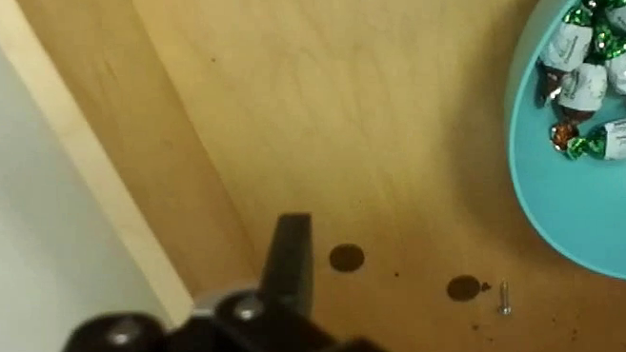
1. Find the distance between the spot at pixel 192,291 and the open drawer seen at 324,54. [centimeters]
12.3 centimeters
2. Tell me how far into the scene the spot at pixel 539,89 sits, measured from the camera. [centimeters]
33.1 centimeters
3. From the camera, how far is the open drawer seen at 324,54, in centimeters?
32.6 centimeters
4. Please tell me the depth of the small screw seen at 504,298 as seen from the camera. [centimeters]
40.6 centimeters
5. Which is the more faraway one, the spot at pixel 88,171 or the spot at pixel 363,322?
the spot at pixel 363,322
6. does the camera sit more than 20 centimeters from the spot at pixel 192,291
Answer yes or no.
yes
